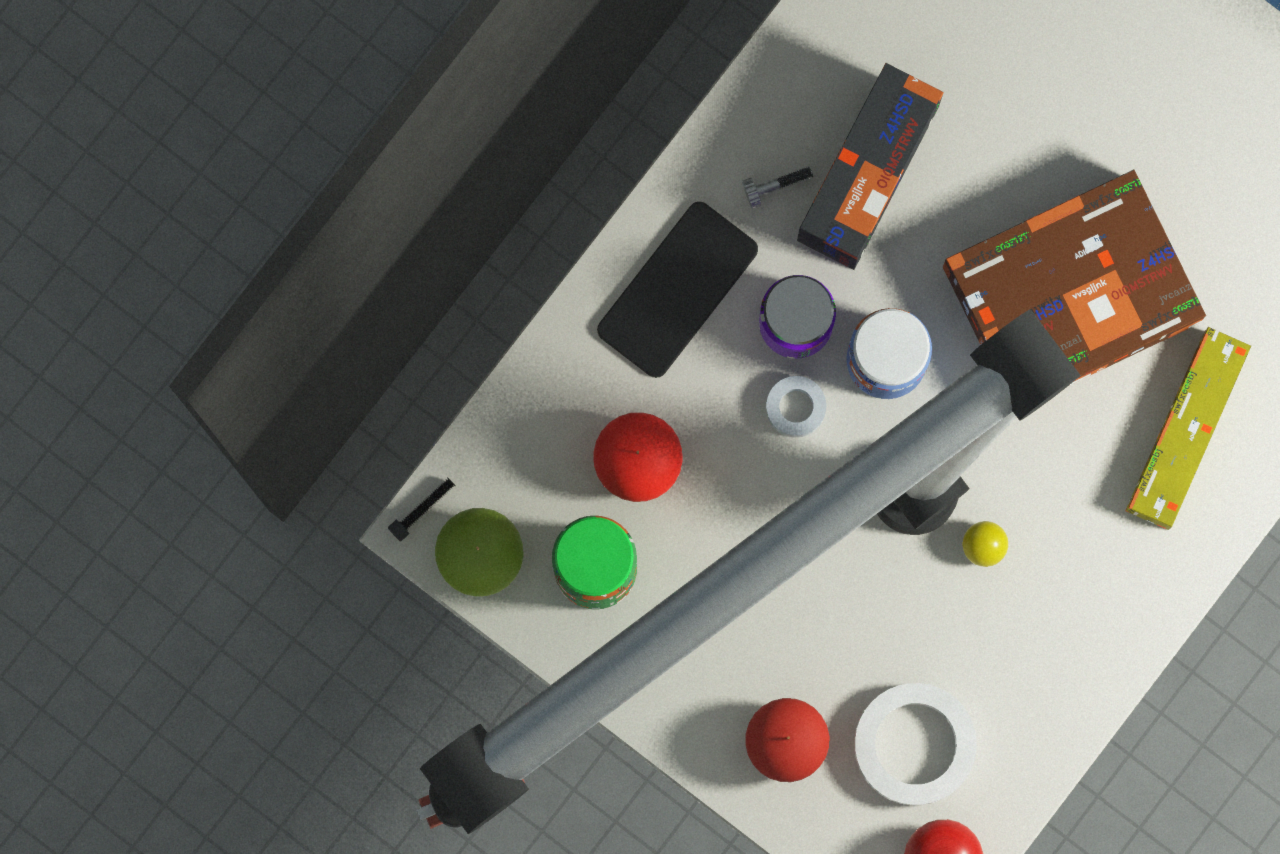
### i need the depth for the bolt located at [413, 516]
about 4.99 metres

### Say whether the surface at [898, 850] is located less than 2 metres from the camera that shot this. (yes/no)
no

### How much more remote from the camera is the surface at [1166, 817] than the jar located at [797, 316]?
about 0.80 metres

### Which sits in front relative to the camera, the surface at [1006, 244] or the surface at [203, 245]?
the surface at [1006, 244]

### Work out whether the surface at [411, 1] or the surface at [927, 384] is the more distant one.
the surface at [411, 1]

